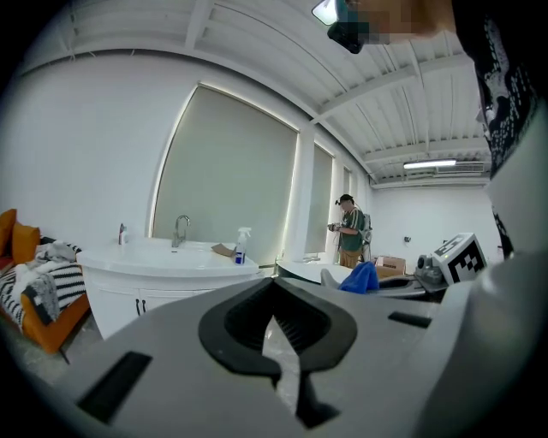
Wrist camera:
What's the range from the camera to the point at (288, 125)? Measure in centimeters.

About 174.7 cm from the camera.

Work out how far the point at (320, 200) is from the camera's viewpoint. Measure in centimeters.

Roughly 221.2 cm from the viewpoint.

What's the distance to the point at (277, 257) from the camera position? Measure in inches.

About 62.7 in from the camera.

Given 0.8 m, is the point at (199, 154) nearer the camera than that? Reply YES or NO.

NO

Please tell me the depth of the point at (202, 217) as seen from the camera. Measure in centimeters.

118.7 cm or so.

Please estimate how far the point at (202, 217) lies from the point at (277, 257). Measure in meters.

I'd say 0.995 m.

